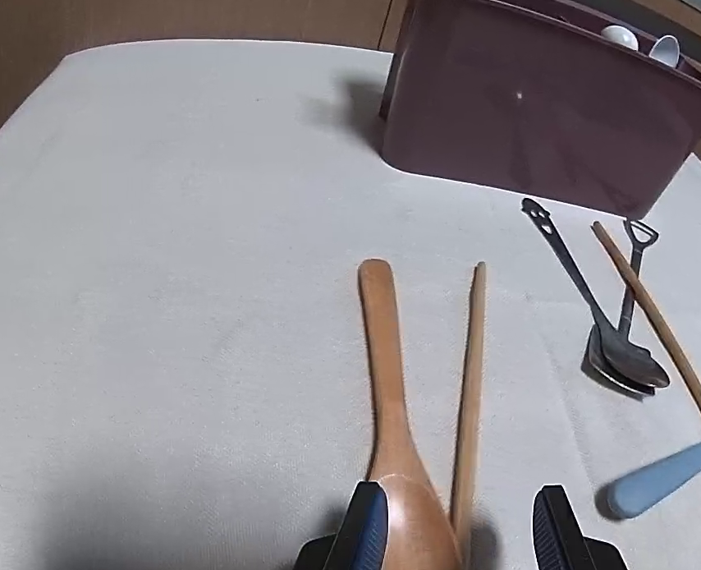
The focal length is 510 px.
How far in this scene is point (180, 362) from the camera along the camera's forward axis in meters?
0.17

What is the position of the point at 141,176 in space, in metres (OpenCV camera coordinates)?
(-0.107, -0.056, 0.237)

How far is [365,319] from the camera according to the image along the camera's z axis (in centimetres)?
19.0

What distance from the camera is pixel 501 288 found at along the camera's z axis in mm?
215

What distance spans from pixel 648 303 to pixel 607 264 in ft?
0.11

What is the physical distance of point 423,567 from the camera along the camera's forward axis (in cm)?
12.0

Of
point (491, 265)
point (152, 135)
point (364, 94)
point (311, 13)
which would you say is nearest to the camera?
point (491, 265)

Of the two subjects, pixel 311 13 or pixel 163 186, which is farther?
pixel 311 13

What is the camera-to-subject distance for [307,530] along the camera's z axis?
5.14 inches

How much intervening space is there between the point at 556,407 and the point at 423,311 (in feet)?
0.21

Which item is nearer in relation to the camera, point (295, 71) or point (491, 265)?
point (491, 265)

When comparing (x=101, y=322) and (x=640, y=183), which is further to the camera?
(x=640, y=183)

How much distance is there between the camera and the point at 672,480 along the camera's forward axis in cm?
14.9

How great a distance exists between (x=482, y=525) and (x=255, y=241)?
0.467 ft

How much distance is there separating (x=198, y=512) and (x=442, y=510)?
72mm

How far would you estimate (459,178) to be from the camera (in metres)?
0.27

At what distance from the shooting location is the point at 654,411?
17.7 centimetres

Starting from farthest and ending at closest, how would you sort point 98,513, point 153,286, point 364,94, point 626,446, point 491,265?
point 364,94
point 491,265
point 153,286
point 626,446
point 98,513

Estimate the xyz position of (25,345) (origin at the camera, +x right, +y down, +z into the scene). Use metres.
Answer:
(-0.123, 0.016, 0.160)

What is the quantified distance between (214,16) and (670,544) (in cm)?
45.6

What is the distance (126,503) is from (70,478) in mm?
22

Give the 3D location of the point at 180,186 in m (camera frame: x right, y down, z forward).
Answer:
(-0.084, -0.049, 0.235)

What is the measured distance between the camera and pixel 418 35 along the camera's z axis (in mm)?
223
